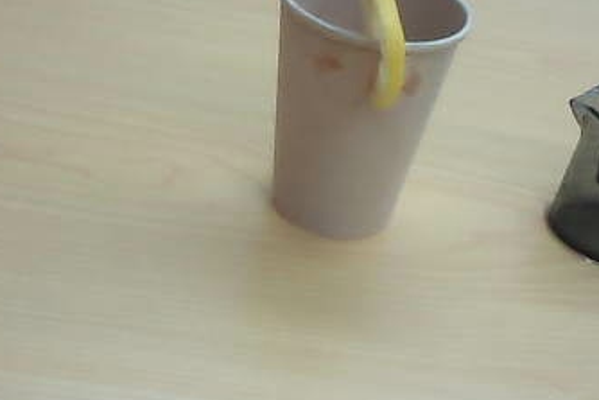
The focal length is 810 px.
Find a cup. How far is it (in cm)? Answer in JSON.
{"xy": [345, 151], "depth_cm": 30.4}
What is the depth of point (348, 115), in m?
0.292
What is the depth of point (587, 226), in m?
0.354
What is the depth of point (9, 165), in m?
0.336
